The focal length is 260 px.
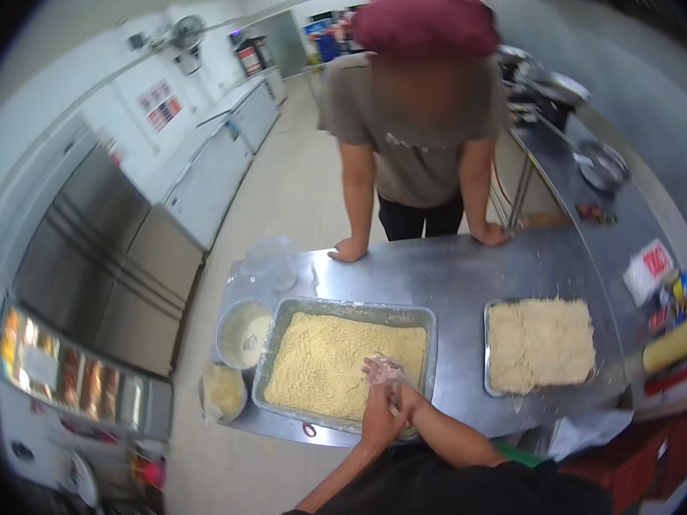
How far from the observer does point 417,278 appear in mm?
858

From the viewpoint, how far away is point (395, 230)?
49.14 inches

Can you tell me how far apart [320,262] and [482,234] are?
1.958 feet

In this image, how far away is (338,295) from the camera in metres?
0.900

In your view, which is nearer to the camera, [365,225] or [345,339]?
[345,339]

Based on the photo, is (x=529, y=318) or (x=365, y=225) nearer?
(x=529, y=318)

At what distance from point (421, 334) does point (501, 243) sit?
46.1 cm

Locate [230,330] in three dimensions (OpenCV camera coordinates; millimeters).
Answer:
(-395, 250, 829)

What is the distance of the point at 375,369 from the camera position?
0.615 metres

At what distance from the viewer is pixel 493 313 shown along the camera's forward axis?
662 millimetres

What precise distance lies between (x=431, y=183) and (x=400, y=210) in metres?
0.390

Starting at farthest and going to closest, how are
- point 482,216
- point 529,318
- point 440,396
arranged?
point 482,216 → point 440,396 → point 529,318

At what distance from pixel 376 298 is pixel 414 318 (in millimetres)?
203

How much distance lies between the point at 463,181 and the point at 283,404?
0.808 metres

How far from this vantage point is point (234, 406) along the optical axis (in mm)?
659

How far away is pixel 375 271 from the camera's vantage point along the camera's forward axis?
92.4 cm

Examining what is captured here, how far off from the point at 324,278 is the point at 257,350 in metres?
0.362

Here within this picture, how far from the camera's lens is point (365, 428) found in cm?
43.7

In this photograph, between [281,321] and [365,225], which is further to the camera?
[365,225]

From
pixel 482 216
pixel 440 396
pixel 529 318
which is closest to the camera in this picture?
pixel 529 318

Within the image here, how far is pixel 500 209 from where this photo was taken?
1.689 metres

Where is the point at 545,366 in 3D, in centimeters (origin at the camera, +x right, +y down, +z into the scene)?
(53.5, 29.4, 50.2)

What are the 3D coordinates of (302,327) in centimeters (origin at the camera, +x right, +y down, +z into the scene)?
(-12.7, 21.1, 77.4)
